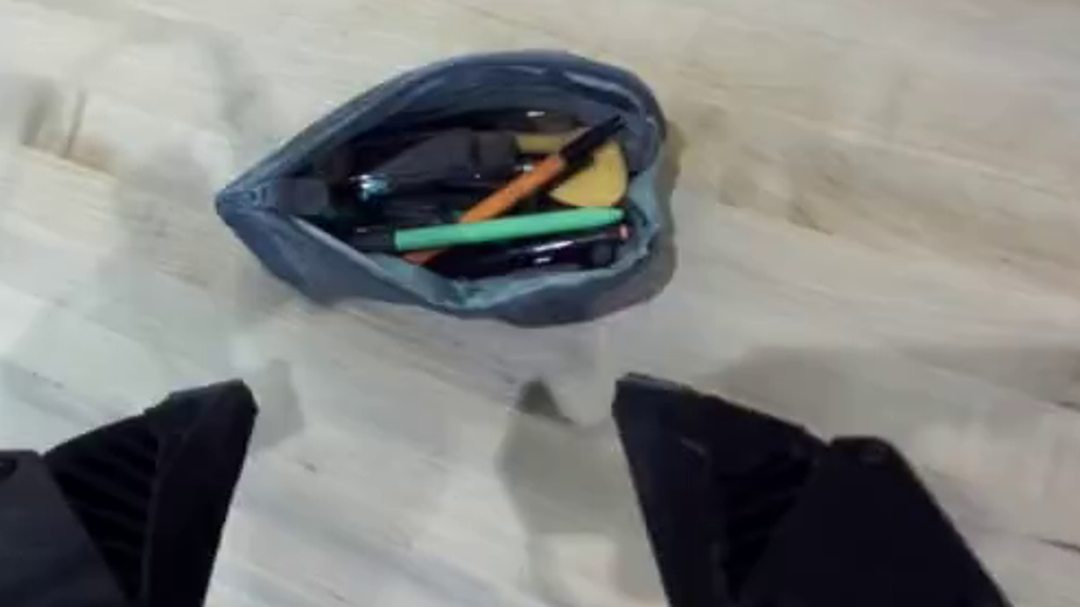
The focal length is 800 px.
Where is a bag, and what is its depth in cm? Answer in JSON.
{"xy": [529, 79], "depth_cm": 35.5}
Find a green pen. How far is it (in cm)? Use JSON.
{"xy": [581, 220], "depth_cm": 39.3}
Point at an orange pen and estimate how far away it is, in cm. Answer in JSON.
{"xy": [561, 161], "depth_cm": 38.9}
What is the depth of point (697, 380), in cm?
40.6
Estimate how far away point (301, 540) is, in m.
0.47
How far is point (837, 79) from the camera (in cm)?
39.3
